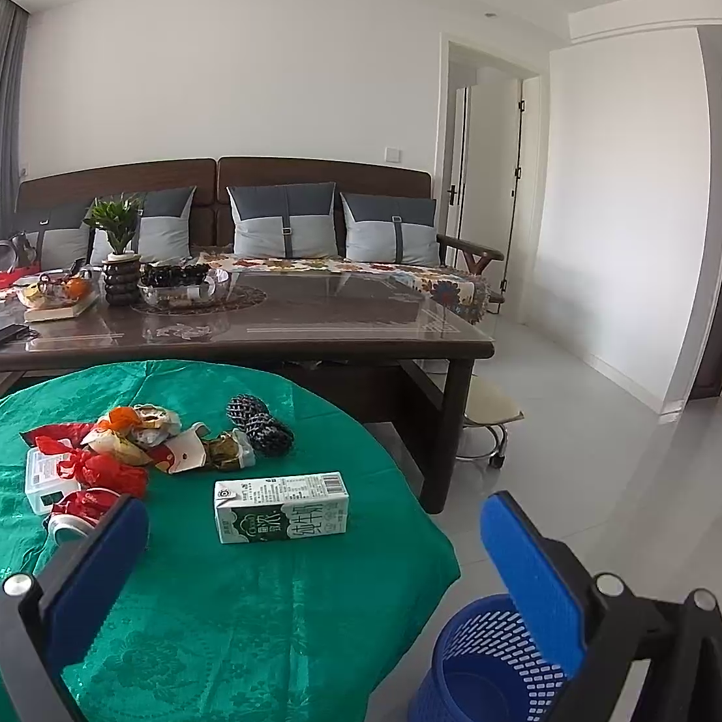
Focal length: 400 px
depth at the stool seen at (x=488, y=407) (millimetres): 1108
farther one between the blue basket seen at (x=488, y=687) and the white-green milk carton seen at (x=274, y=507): blue basket
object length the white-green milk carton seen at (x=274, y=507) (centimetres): 12
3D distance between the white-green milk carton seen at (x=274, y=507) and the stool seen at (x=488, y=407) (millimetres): 952
